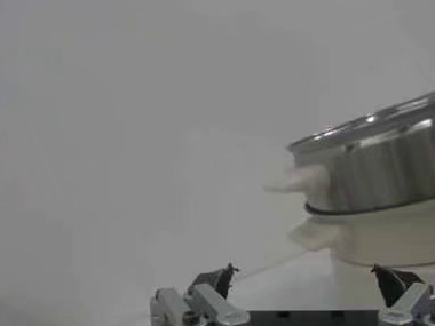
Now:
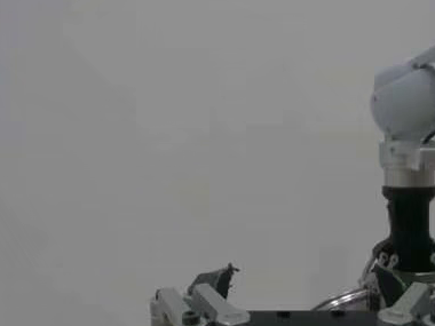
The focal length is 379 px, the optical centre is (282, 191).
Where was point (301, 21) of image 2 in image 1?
out of view
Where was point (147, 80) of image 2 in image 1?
out of view
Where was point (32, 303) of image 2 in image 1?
[4, 211]
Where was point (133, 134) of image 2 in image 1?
[68, 12]
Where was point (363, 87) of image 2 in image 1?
out of view
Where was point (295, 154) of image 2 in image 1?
[251, 17]
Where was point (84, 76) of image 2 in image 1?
out of view
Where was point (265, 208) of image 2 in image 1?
[228, 80]
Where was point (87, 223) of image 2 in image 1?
[41, 119]
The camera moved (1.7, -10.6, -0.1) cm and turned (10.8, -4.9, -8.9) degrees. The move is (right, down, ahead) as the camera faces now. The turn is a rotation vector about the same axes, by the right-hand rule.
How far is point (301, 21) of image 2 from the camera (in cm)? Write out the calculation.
Same point in image 1: out of view, so can't triangulate
Depth ≈ 69.2 cm
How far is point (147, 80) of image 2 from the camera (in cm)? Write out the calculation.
Same point in image 1: out of view, so can't triangulate
Depth ≈ 65.1 cm
